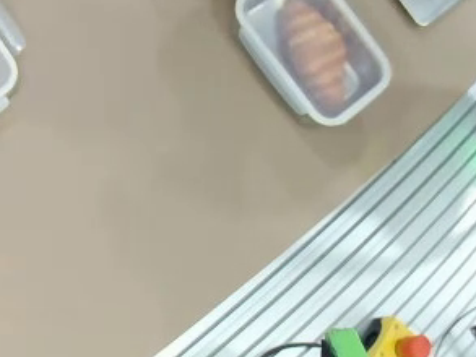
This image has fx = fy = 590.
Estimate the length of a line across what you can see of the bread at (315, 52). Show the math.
Physical size: about 14.1 cm
Endpoints: (284, 5), (346, 97)
Size in the image = sqrt((346 - 284)^2 + (97 - 5)^2) = 111 px
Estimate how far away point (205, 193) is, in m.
0.67
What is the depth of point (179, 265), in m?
0.66
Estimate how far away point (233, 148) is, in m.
0.69
